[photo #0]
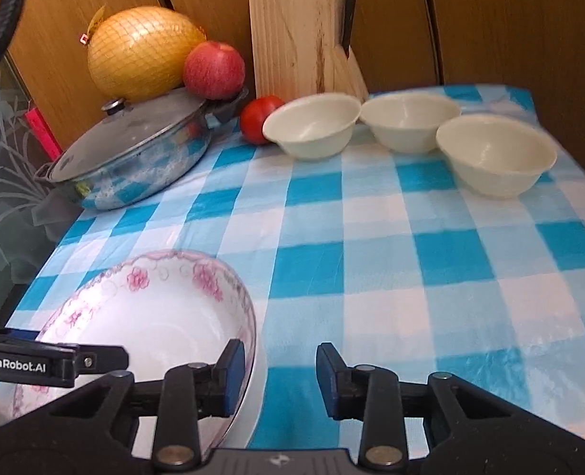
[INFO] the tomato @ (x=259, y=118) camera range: 43.4 cm
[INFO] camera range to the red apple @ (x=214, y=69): 39.4 cm
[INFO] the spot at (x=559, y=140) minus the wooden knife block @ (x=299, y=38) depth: 10.2 cm
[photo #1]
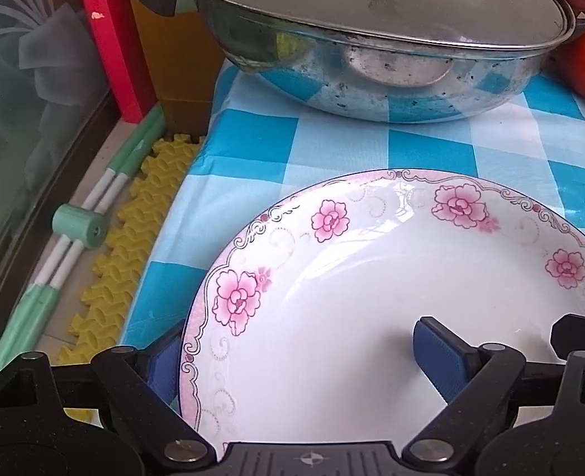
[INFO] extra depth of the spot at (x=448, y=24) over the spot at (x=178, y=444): 10.4 cm
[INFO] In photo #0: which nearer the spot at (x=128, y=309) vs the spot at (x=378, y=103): the spot at (x=128, y=309)
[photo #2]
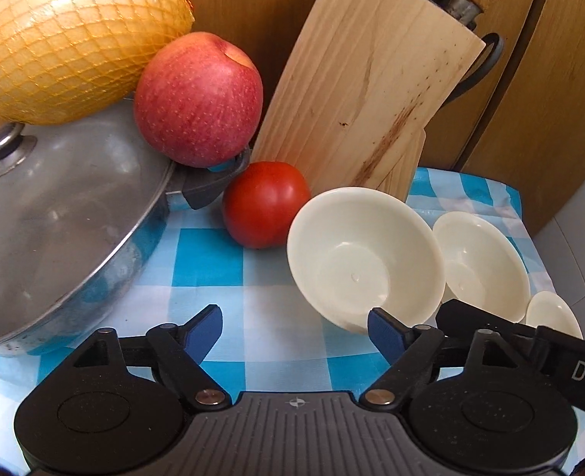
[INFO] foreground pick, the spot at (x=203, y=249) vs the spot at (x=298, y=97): the spot at (x=298, y=97)
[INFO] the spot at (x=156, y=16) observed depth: 11.7 cm
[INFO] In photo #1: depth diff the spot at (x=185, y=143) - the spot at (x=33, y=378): 56.9 cm
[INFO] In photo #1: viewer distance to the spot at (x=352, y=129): 24.8 cm
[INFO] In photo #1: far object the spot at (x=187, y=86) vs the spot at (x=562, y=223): the spot at (x=187, y=86)
